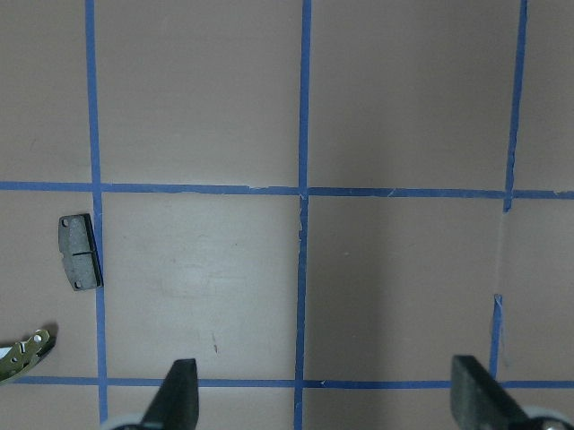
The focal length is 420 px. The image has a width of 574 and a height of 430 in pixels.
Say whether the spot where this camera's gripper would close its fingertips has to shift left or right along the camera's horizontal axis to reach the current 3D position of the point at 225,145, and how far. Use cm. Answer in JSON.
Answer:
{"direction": "left", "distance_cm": 8.6}

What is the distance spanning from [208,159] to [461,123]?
0.967ft

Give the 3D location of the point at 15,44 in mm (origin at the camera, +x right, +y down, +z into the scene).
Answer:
(-305, -193, 461)

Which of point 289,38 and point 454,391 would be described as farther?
point 289,38

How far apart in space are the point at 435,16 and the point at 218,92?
25.8 cm

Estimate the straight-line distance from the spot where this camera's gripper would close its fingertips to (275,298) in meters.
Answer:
0.345

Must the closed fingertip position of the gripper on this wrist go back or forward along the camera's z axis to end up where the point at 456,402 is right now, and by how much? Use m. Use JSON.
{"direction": "back", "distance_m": 0.020}

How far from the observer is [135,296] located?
498 mm

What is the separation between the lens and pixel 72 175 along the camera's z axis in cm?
48.0

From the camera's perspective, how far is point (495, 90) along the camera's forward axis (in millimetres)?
476

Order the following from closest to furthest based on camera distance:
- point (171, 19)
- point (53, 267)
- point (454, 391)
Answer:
point (454, 391) → point (171, 19) → point (53, 267)

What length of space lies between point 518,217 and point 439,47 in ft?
0.718

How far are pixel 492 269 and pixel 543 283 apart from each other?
0.067 meters

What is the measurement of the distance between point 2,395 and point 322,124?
512mm

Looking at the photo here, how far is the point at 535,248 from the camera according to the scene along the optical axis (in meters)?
0.500

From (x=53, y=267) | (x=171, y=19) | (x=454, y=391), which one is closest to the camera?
(x=454, y=391)

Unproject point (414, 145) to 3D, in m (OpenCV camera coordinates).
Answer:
(0.145, -0.083, 0.482)

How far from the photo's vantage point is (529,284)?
50.5 centimetres

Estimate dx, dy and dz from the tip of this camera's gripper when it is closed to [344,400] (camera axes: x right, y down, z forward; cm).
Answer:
(5.7, 17.3, 35.8)

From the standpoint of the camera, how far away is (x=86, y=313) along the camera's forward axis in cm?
50.0

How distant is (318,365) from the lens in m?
0.512

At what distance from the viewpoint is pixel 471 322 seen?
50.9cm

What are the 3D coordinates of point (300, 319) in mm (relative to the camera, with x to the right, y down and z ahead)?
(13, 125, 505)

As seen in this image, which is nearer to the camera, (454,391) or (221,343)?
(454,391)

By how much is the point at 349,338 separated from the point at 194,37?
0.395 meters

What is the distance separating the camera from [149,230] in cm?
48.9

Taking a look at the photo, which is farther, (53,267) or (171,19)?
(53,267)
